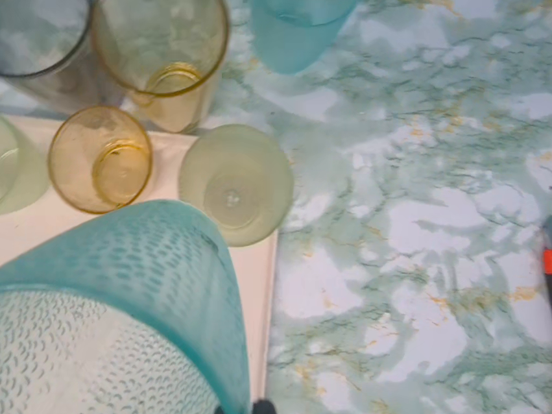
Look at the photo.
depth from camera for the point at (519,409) It's about 40.3 cm away.
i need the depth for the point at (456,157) Depth: 41.5 cm.
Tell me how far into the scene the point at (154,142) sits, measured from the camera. Roughly 37.8 cm from the viewpoint.
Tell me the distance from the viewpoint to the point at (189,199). Looks like 28.2 cm.
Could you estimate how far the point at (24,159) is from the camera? Depth: 29.3 cm.
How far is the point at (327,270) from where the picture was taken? 39.2 cm from the camera.
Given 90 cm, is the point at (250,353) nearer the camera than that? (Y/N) Y
